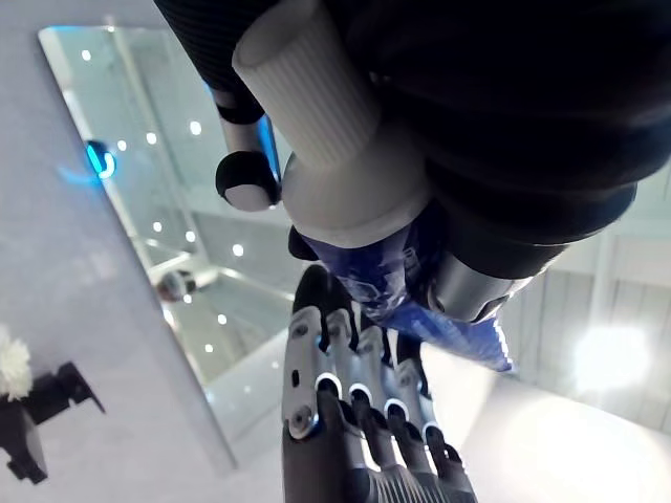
**Question:** Taking depth into account, what's the distance between the white cap at pixel column 316, row 85 and the spot at pixel column 268, row 474, in inches? A rough figure will do.
**Answer:** Straight line: 34 in.

**Question:** What's the distance from my viewpoint to the white cap at pixel column 316, row 85, in inches? A rough figure will do.
**Answer:** It's about 2 in away.

**Question:** Of the two, the spot at pixel column 268, row 474 and the spot at pixel column 86, row 261, which one is farther back?
**Answer:** Looks like the spot at pixel column 268, row 474.

**Question:** The spot at pixel column 226, row 189 and the spot at pixel column 492, row 233: which of them is farther from the lens?
**Answer:** The spot at pixel column 226, row 189 is further.

**Question:** Can you tell how far the spot at pixel column 287, row 30 is from the camera, in inches? A rough figure will do.
**Answer:** Roughly 2 in from the viewpoint.

**Question:** Tell me if the spot at pixel column 49, row 286 is beyond 8 in from the camera. Answer yes or no.
**Answer:** Yes

**Question:** Measure the spot at pixel column 86, row 261 to the spot at pixel column 287, row 30, straight line. In inches, please. A rough figure will do.
**Answer:** It's about 20 in.

